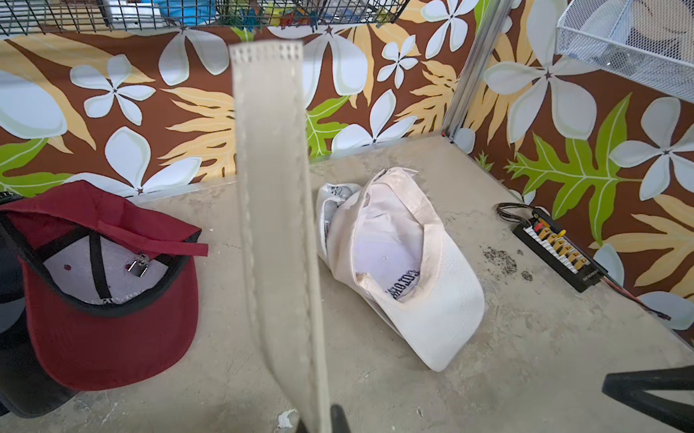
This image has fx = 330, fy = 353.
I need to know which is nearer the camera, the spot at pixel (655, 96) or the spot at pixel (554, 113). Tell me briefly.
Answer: The spot at pixel (655, 96) is in front.
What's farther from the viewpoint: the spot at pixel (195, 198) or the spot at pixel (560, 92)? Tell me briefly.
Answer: The spot at pixel (560, 92) is further.
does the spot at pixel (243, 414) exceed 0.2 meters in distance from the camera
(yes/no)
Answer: yes
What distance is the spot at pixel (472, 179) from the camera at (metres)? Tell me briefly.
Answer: Close to 0.731 meters.
